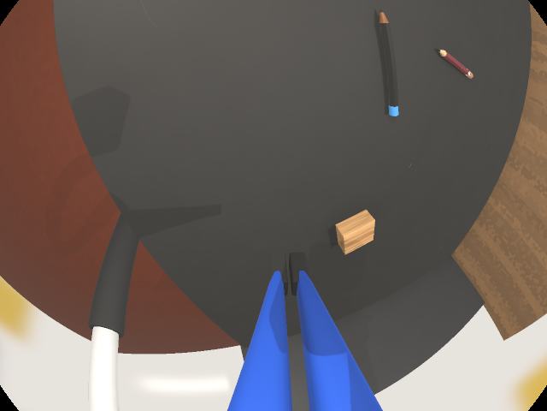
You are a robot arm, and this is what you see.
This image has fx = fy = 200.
How far does the camera sit from the pencil located at x=453, y=62? I need it in cm. No need to be exact.
Looks like 13 centimeters.
How far does the camera sit from the block located at x=355, y=231? I need it in cm. No need to be exact.
Looks like 23 centimeters.
How far does the camera sit from point x=173, y=230? I need it in cm. No need to be exact.
Looks like 19 centimeters.
How far does the camera sit from point x=257, y=181? I need it in cm. No need to be exact.
Looks like 18 centimeters.
How far does the camera sit from point x=191, y=196? I need it in cm. No need to be exact.
Looks like 17 centimeters.
How far does the camera sit from point x=128, y=115? I need it in cm. No need to be exact.
Looks like 11 centimeters.
Report the depth value at point x=232, y=134. I need it in cm. No need to be exact.
The camera is 15 centimeters from point x=232, y=134.
How much distance separates the camera from point x=234, y=5? I need it in cm. No need to be exact.
I'd estimate 9 centimeters.
